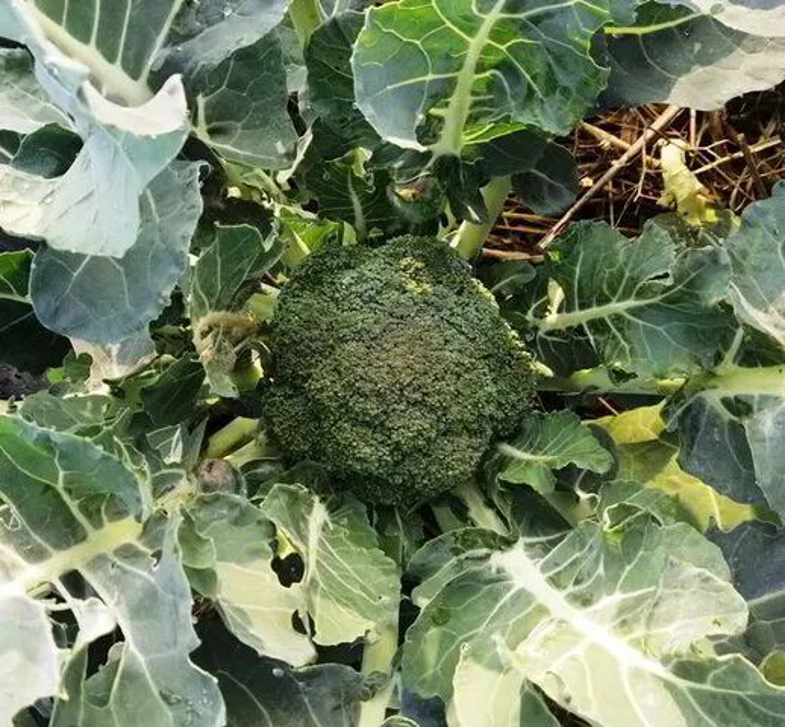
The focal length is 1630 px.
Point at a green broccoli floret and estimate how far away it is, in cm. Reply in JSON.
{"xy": [391, 370], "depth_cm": 90.6}
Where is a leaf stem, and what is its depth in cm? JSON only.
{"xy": [609, 385], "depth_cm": 96.7}
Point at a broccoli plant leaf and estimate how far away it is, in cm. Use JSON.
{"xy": [637, 299], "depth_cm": 91.0}
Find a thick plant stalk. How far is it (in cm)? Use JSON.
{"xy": [482, 229], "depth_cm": 98.9}
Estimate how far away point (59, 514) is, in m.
0.82
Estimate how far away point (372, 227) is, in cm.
97.5
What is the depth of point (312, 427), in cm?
92.4
